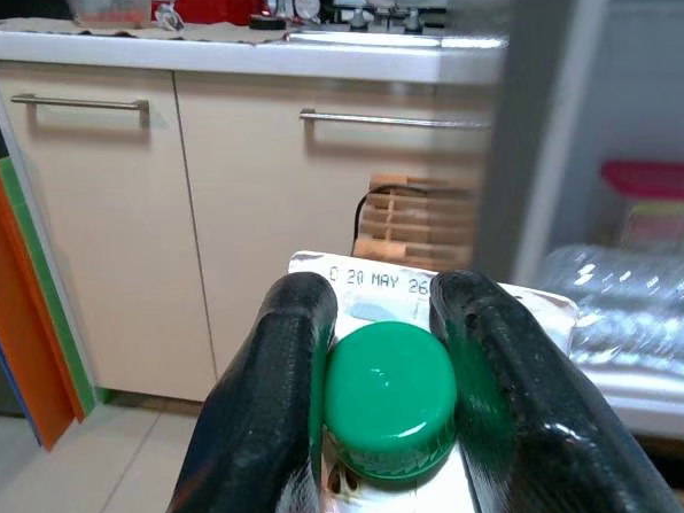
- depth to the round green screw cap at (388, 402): 8 centimeters.
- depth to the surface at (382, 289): 11 centimeters.
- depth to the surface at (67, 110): 68 centimeters.
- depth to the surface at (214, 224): 75 centimeters.
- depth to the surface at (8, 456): 95 centimeters.
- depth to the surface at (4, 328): 81 centimeters.
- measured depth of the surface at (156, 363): 93 centimeters.
